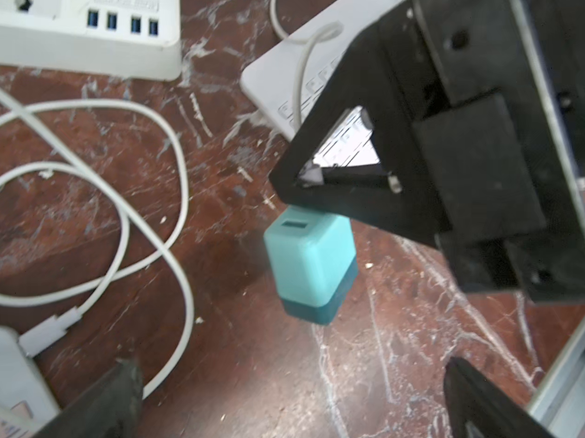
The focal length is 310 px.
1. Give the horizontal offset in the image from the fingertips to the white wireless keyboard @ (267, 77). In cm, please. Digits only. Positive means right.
-1.8
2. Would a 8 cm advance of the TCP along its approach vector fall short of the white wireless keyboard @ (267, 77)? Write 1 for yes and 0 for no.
1
